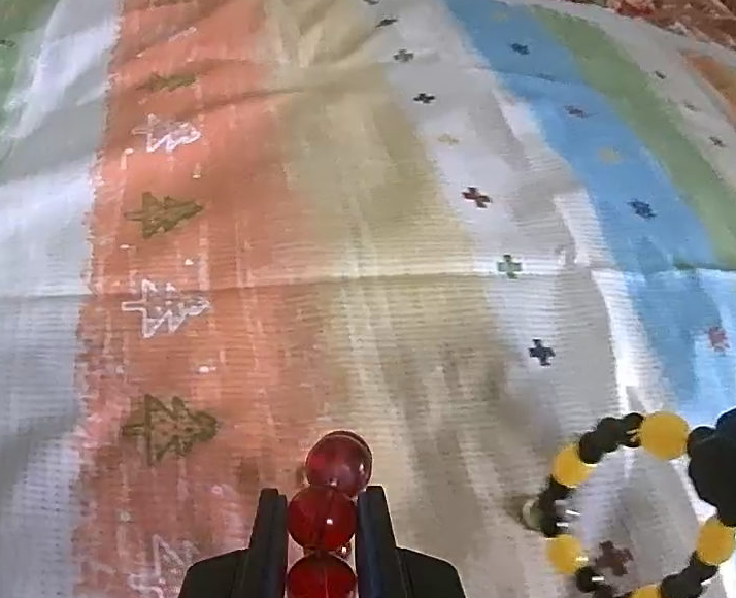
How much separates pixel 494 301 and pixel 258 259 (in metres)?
0.13

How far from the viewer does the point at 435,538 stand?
249mm

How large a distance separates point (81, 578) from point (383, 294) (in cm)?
19.9

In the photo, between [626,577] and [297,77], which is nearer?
[626,577]

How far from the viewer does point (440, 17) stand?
1.848ft

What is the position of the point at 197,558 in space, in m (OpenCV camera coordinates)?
(-0.065, 0.099, 0.222)

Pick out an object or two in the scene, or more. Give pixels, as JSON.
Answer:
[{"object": "yellow-black bracelet", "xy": [637, 515]}]

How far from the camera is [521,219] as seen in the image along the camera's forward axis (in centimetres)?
38.7

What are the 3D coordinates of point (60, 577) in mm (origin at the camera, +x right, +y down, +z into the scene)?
(-115, 103, 200)

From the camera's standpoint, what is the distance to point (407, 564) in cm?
9.1

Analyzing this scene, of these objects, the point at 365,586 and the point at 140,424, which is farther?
the point at 140,424

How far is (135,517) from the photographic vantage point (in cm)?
22.7

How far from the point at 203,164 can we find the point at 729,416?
31.4cm

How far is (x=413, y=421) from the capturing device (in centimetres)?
28.4

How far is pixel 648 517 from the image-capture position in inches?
10.80

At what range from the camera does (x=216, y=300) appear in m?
0.30

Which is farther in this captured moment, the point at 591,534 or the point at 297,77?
the point at 297,77

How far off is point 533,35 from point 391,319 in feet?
1.40
